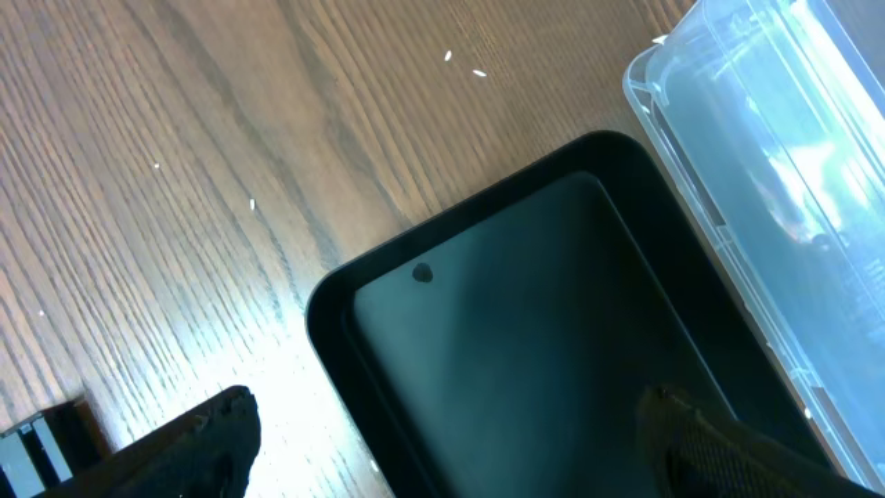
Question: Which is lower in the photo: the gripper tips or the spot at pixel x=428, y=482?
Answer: The spot at pixel x=428, y=482.

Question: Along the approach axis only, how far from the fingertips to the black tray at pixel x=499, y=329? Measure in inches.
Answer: 5.4 inches.

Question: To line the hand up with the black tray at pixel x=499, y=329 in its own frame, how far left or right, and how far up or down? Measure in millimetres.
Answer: Right 31 millimetres / down 79 millimetres.

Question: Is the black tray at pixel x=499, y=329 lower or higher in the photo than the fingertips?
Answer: Higher.

